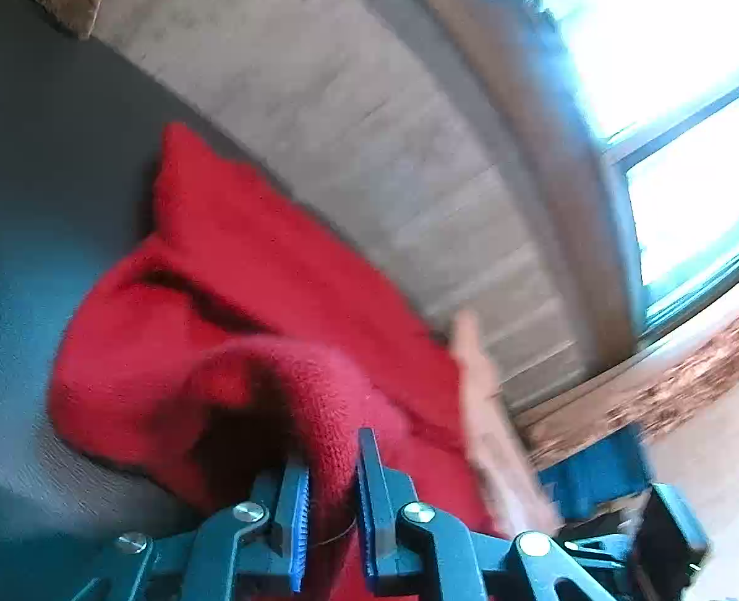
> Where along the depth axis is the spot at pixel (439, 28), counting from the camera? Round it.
Approx. 42 centimetres
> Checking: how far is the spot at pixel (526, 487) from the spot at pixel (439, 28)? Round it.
Approx. 79 centimetres
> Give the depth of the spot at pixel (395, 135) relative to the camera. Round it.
Approx. 53 centimetres
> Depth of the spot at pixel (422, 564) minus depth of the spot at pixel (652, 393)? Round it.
Approx. -75 centimetres
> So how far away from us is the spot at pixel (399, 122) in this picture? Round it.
Approx. 51 centimetres
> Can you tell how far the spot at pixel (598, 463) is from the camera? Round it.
Approx. 92 centimetres
